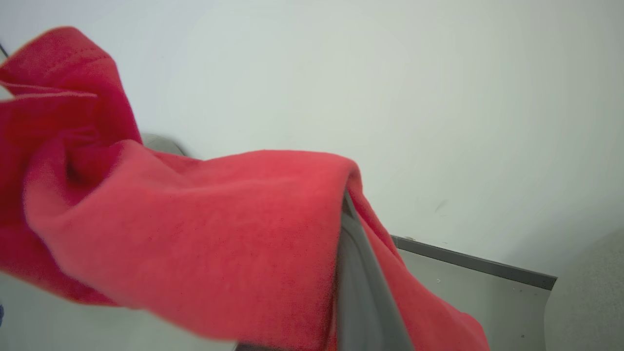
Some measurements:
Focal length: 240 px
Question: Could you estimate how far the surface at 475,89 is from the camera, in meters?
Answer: 0.355

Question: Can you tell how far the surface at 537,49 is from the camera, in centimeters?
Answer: 30.7

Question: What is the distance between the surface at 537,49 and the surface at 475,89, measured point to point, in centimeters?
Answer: 8.4

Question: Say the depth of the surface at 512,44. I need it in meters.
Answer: 0.314

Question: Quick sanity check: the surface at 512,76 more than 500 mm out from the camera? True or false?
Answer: false

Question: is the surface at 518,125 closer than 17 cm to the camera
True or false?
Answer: false

